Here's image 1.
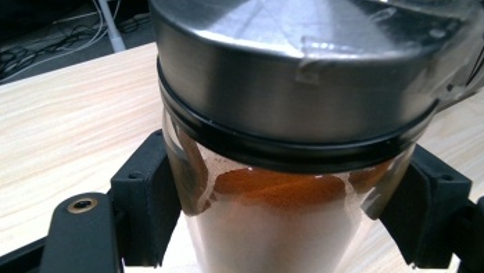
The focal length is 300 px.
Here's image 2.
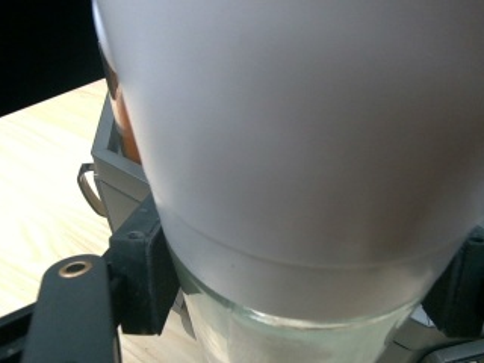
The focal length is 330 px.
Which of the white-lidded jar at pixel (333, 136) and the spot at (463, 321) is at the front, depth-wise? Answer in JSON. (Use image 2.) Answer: {"value": "white-lidded jar at pixel (333, 136)"}
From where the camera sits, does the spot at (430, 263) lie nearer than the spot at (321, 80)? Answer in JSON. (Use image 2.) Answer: {"value": false}
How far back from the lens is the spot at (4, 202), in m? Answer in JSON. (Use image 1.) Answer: {"value_m": 0.251}
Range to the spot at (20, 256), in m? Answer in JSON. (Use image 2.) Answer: {"value_m": 0.322}
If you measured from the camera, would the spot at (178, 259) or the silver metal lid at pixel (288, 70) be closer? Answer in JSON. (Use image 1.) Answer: {"value": "silver metal lid at pixel (288, 70)"}
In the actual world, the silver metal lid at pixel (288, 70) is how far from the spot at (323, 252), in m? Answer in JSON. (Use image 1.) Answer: {"value_m": 0.051}
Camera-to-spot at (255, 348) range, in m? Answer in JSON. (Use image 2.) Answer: {"value_m": 0.075}
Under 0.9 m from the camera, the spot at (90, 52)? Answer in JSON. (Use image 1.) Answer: {"value": false}
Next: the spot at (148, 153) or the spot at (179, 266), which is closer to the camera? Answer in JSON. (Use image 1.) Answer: {"value": "spot at (148, 153)"}
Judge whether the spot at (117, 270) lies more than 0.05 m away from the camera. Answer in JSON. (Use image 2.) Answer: {"value": true}
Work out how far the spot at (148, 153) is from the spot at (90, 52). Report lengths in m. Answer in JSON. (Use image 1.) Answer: {"value_m": 1.944}
